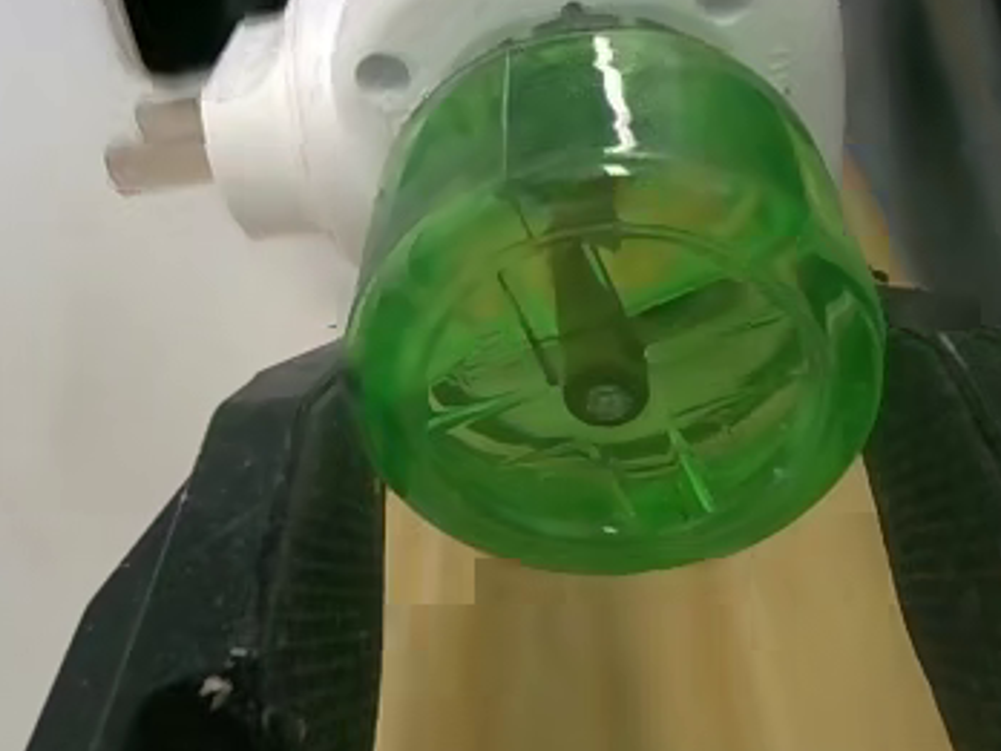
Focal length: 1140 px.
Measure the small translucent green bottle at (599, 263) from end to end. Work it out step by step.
True span ≈ 4.8 cm
Endpoints: (547, 30), (666, 564)
Span in the image = √((666 - 547)² + (564 - 30)²) = 547 px
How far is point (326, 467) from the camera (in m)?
0.084
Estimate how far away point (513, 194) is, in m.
0.083
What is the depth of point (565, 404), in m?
0.092
